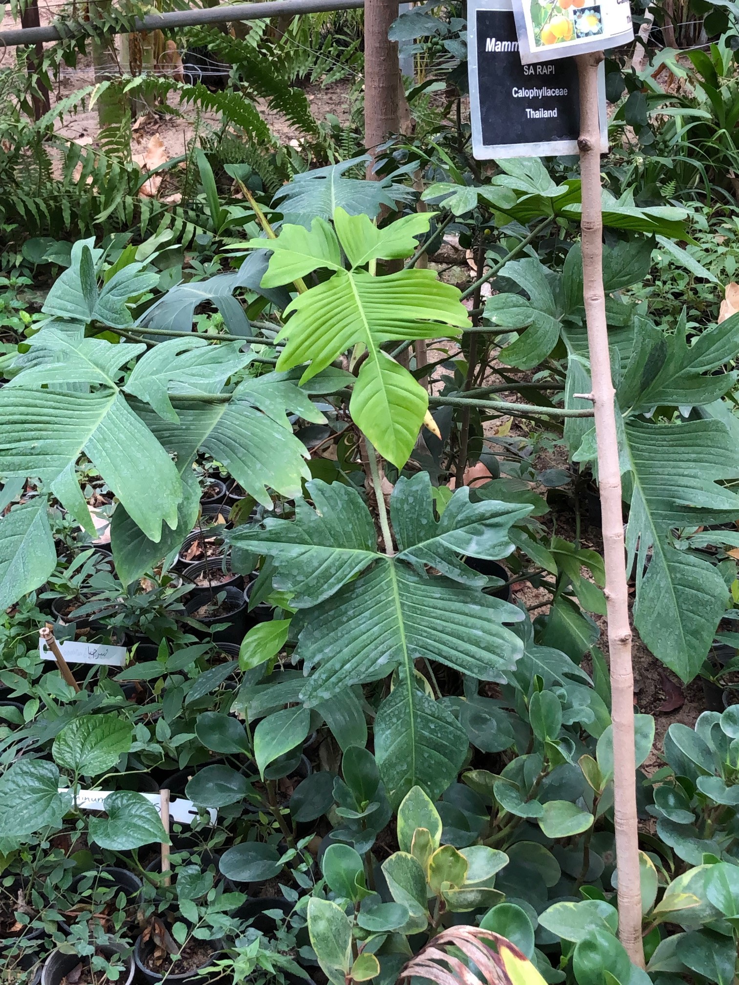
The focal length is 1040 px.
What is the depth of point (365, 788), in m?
1.177
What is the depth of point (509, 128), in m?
1.032
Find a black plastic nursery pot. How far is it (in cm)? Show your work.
Pixel: (111, 883)
Endpoints: (70, 893), (141, 883)
Apparent size = sqrt((141 - 70)^2 + (893 - 883)^2) = 72 px
Real size ≈ 9.7 cm
Distance from the camera = focal length * real size / apparent size = 1040 * 9.7 / 72 = 140.1 cm
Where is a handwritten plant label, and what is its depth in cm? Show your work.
Pixel: (175, 807)
Endpoints: (59, 791), (217, 815)
Apparent size = sqrt((217 - 59)^2 + (815 - 791)^2) = 160 px
Real size ≈ 21.7 cm
Distance from the camera = focal length * real size / apparent size = 1040 * 21.7 / 160 = 141.1 cm
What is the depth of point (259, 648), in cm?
125.4
